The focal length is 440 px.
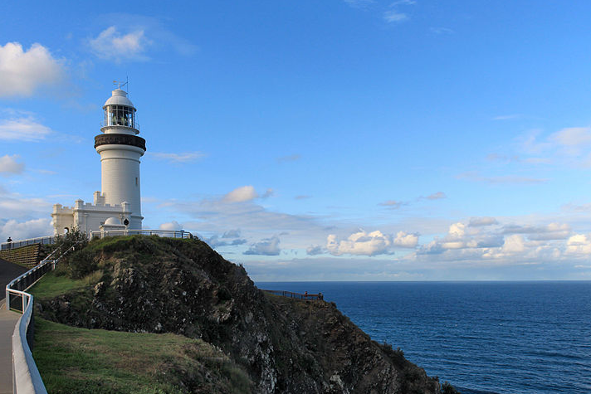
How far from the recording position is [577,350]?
2711 inches

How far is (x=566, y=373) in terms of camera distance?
56.0 meters

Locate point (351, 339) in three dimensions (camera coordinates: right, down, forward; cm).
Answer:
(568, 1454, 4481)

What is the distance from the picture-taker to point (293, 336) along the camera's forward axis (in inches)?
1614

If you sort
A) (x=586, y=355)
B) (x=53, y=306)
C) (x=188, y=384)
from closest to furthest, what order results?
(x=188, y=384) < (x=53, y=306) < (x=586, y=355)

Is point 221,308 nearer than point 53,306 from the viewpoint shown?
No

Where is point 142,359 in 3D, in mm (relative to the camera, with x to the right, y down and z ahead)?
(-4778, 5075, 13666)

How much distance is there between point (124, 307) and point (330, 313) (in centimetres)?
2582

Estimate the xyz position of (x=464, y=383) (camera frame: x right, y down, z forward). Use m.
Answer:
(20.47, 22.67, 53.54)

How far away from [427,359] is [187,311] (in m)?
46.7

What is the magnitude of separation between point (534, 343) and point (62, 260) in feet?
243

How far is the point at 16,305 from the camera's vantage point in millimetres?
20034

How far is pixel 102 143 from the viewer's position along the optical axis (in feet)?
166

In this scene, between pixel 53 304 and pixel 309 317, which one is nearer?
pixel 53 304

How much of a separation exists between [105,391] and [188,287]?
22.2 m

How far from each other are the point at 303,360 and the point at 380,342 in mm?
42830

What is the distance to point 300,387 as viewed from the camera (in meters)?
33.2

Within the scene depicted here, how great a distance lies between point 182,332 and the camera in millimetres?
28207

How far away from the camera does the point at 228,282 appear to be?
1465 inches

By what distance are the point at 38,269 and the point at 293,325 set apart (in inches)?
952

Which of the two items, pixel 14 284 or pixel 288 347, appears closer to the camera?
pixel 14 284

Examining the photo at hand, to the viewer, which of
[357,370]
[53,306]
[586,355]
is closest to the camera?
[53,306]

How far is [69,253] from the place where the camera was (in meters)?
35.1
